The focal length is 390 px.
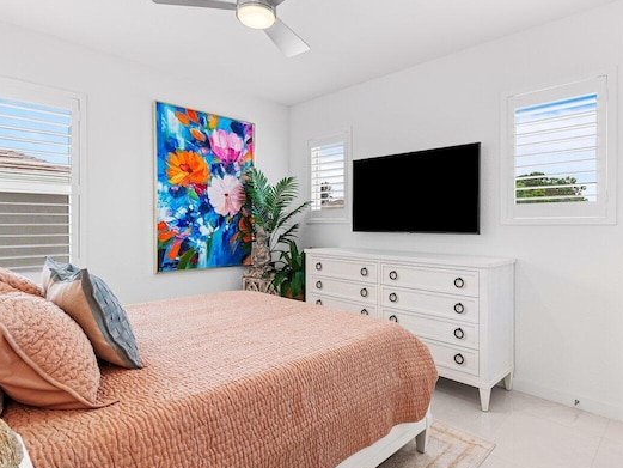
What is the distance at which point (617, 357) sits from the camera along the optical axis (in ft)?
7.79

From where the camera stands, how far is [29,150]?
2.89 metres

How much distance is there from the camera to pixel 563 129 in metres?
2.54

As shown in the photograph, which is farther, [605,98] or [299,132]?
[299,132]

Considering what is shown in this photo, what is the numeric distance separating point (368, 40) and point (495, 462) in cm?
283

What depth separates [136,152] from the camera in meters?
3.41

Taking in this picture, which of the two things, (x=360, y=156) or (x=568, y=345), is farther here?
(x=360, y=156)

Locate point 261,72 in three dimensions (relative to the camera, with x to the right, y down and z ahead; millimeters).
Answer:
(-456, -1474, 3567)

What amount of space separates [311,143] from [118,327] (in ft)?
10.9

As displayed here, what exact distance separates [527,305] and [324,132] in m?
2.57

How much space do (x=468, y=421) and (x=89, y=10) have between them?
3.55 metres

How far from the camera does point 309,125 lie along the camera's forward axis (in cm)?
437

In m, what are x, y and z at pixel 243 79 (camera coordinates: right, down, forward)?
(-0.65, -1.47, 3.73)

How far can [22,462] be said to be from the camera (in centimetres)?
50

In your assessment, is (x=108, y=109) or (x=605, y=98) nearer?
(x=605, y=98)

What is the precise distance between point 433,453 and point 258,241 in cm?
257

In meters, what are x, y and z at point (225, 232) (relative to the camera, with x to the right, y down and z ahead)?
(-0.87, -0.01, 3.99)

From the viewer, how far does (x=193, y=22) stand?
270 centimetres

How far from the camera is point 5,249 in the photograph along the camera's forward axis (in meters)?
2.82

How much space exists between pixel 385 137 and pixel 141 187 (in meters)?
2.24

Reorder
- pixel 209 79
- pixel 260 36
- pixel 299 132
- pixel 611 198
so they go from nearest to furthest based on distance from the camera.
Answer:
pixel 611 198, pixel 260 36, pixel 209 79, pixel 299 132

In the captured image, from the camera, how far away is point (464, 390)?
2.83 meters

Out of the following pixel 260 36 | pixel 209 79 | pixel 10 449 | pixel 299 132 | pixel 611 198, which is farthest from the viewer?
pixel 299 132
